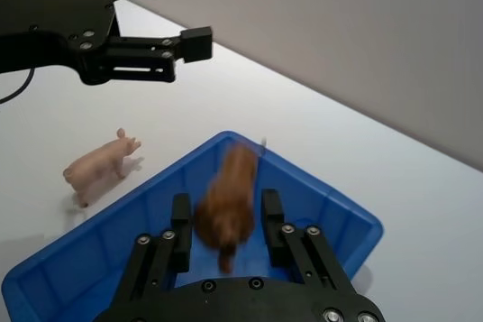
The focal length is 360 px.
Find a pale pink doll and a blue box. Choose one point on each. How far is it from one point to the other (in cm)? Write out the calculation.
Pale pink doll: pixel (101, 165), depth: about 37.6 cm
Blue box: pixel (110, 212), depth: about 29.0 cm
Gap in the image plane: about 4.4 cm
Depth gap = 37.6 - 29.0 = 8.6 cm
Total distance = sqrt(gap in the image plane^2 + depth gap^2) = sqrt(4.4^2 + 8.6^2) = 9.7 cm
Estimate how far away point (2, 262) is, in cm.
33.3
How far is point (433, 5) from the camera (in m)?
0.413
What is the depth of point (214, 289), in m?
0.111
